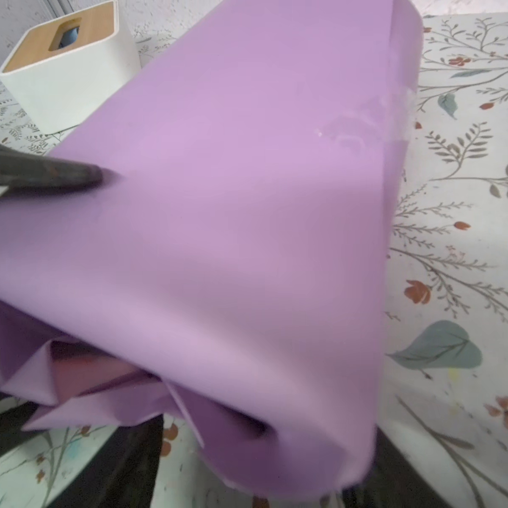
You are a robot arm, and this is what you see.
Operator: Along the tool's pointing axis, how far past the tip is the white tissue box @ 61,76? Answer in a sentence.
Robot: The white tissue box @ 61,76 lies ahead of the gripper tips, along the gripper axis, by 25.4 centimetres.
